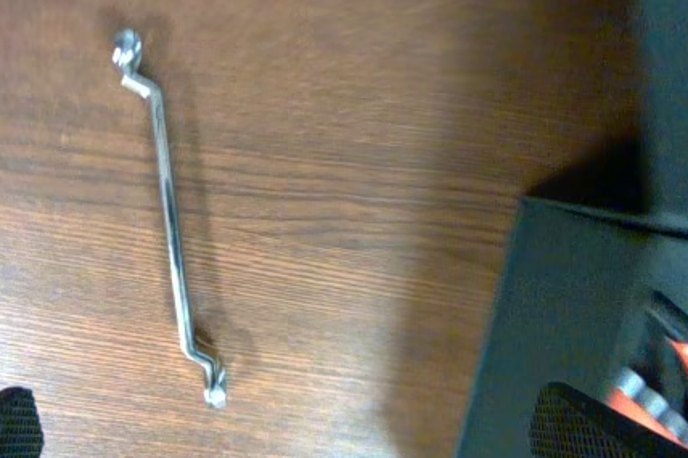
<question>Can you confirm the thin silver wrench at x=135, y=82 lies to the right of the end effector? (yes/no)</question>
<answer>No</answer>
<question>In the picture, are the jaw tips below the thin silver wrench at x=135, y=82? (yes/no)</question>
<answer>Yes</answer>
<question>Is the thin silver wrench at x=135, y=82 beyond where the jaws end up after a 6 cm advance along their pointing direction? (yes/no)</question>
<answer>Yes</answer>
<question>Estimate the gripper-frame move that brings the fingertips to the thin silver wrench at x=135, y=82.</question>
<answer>Left by 6.0 cm, then up by 3.4 cm, then forward by 13.9 cm</answer>
